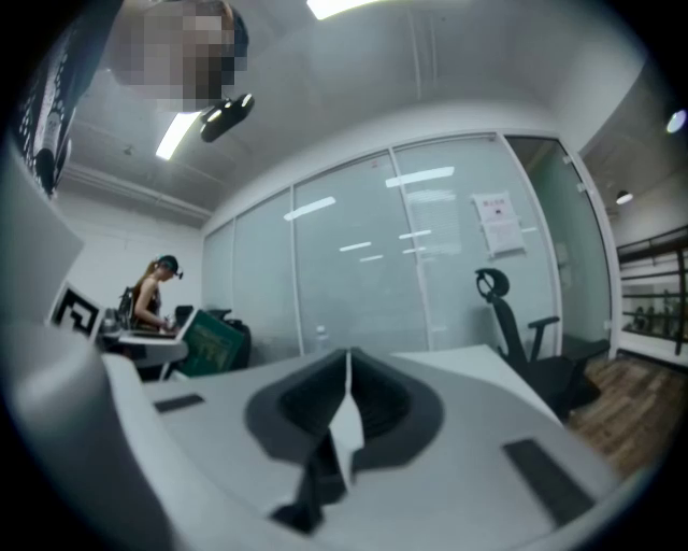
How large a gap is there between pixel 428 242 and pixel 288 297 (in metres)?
1.304

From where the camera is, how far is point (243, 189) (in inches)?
79.57

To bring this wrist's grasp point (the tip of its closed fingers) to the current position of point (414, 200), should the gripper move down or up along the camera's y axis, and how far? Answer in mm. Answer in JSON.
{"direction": "up", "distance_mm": 610}

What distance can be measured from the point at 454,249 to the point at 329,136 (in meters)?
1.789

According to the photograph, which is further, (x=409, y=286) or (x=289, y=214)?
(x=289, y=214)

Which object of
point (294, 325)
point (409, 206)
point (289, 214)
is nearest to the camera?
point (409, 206)

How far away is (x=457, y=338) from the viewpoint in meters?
0.936

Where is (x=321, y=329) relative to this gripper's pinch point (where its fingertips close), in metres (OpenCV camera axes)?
(-0.116, 0.215, 0.615)

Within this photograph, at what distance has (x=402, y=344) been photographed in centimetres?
107.5

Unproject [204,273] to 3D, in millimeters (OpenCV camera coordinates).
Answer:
(-2490, 23, 2246)

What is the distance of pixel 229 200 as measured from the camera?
84.59 inches

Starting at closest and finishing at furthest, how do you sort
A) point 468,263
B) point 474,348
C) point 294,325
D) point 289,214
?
point 474,348 → point 468,263 → point 294,325 → point 289,214

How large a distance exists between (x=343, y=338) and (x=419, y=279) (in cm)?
74.9

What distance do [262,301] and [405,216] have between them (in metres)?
1.621

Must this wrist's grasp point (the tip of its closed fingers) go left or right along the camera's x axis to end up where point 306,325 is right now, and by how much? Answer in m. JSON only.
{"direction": "left", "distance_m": 0.366}

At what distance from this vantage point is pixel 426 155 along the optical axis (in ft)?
3.666

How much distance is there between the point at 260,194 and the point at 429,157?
77.76 inches

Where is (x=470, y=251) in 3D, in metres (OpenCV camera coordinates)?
(0.849, -0.148, 0.959)

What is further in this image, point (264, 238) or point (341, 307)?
point (264, 238)

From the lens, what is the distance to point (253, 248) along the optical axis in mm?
1750

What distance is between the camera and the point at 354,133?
141.1 centimetres

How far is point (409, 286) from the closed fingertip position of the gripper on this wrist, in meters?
1.089

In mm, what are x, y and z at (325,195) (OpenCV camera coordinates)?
(-222, -742, 1447)

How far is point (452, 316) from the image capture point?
969 mm

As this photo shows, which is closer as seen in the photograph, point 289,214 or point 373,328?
point 373,328

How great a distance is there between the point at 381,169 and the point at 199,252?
3295mm

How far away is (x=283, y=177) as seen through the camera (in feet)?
5.610
